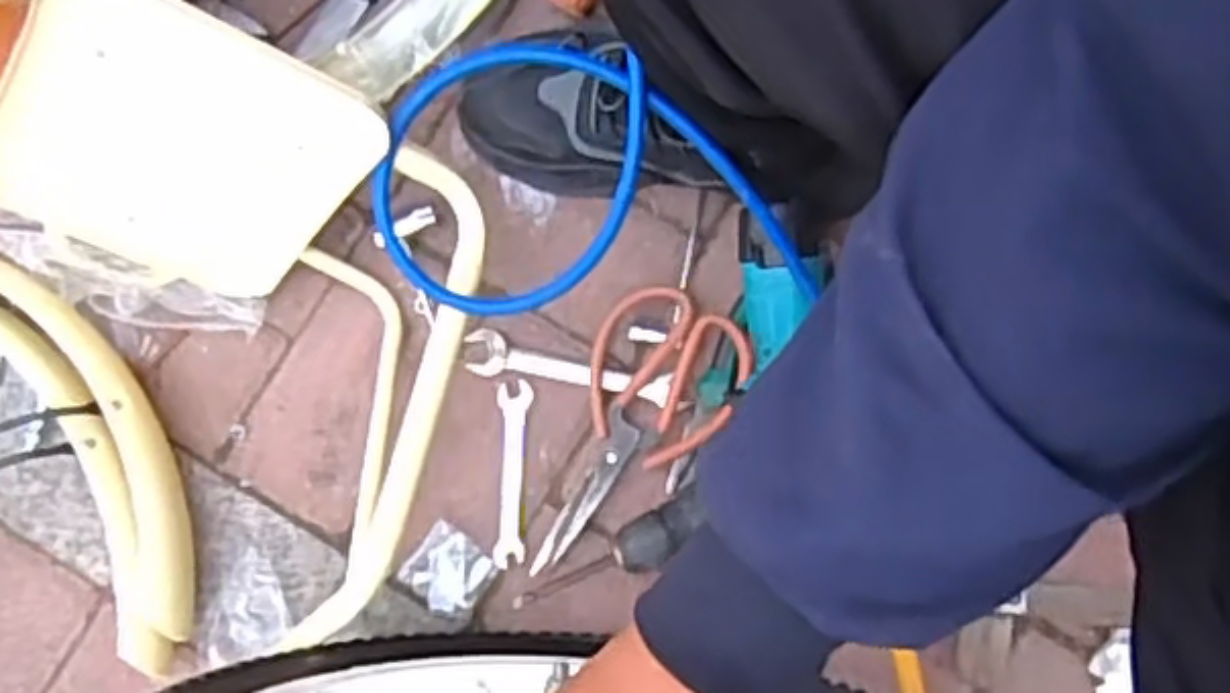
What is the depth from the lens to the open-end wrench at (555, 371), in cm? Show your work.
Edges: (465, 349), (670, 385)
Real size parallel to the image plane ≈ 14.0 cm
Size in the image = √((670 - 465)² + (385 - 349)²) = 208 px
Focal length ≈ 1220 px
Depth = focal length · real size / size in the image = 1220 · 14.0 / 208 = 82.1 cm
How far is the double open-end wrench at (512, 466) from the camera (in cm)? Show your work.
Edges: (513, 377), (509, 567)
Real size parallel to the image plane ≈ 12.6 cm
Size in the image = √((513 - 509)² + (567 - 377)²) = 190 px
Depth = focal length · real size / size in the image = 1220 · 12.6 / 190 = 80.9 cm
